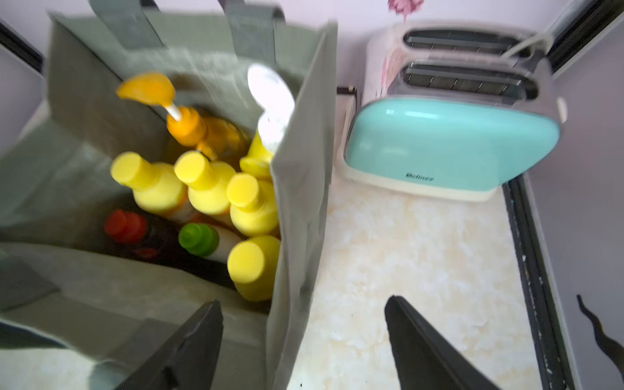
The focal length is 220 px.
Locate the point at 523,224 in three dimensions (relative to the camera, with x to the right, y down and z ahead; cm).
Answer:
(40.4, 6.4, 40.2)

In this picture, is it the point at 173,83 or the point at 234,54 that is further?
the point at 173,83

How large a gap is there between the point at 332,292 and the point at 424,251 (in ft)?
0.565

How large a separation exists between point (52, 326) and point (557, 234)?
65.1 centimetres

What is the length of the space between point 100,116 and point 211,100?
0.343ft

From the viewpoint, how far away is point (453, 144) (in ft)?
0.931

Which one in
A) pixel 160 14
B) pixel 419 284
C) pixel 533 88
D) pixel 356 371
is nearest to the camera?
pixel 160 14

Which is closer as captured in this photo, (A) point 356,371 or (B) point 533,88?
(B) point 533,88

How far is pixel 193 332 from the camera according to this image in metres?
0.074

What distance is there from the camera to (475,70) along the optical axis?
270 millimetres

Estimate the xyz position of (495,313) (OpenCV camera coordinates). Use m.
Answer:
(0.298, 0.182, 0.339)

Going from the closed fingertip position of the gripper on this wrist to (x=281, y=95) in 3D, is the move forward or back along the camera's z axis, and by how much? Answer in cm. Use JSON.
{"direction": "forward", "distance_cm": 7.6}

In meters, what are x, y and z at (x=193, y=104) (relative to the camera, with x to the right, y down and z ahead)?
(-0.135, -0.095, 0.268)

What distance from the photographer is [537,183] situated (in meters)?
0.430

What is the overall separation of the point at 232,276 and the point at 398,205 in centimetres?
33.8

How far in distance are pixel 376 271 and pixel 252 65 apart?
1.111 ft

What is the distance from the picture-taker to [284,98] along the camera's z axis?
0.567ft

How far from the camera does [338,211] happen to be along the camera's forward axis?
41.3 centimetres

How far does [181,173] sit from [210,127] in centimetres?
9.0

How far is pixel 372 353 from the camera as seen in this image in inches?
13.08

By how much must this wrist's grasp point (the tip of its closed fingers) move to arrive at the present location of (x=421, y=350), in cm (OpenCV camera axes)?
(3.5, -0.4, -2.8)

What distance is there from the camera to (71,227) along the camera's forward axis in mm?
197

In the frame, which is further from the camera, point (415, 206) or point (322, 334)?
point (415, 206)

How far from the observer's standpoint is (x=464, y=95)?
251 mm

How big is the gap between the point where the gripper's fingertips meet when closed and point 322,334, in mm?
302

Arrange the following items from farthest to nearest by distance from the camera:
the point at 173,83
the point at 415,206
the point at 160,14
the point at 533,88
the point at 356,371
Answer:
the point at 415,206, the point at 356,371, the point at 533,88, the point at 173,83, the point at 160,14

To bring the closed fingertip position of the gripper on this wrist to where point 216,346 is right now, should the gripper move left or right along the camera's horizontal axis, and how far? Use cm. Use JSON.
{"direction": "left", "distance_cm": 3.6}
